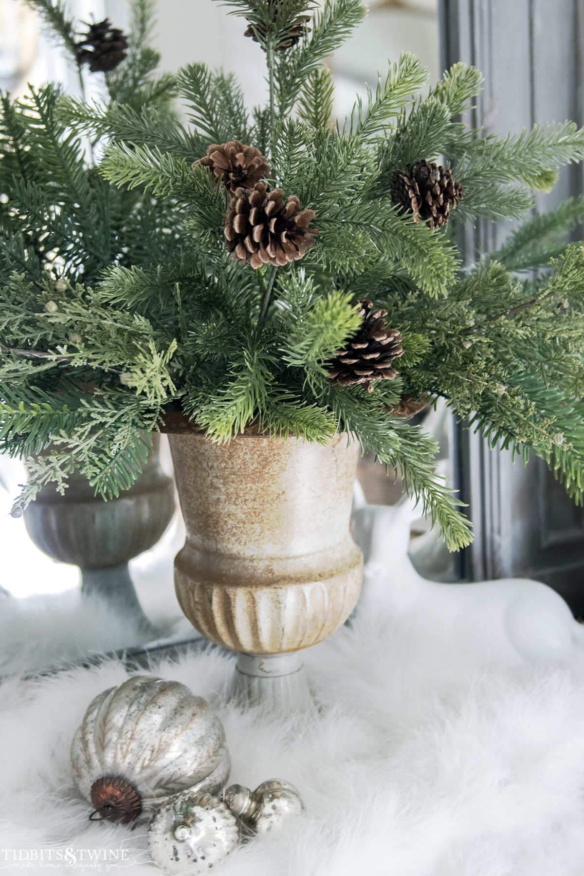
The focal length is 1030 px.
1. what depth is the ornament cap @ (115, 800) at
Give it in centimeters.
about 73.7cm
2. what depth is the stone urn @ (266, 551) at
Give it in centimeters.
about 80.4cm
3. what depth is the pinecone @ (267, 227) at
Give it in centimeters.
about 63.8cm
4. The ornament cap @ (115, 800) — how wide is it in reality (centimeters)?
about 3.3cm
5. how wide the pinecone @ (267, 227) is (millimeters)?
about 56mm
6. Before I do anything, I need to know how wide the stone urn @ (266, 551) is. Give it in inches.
about 5.6in
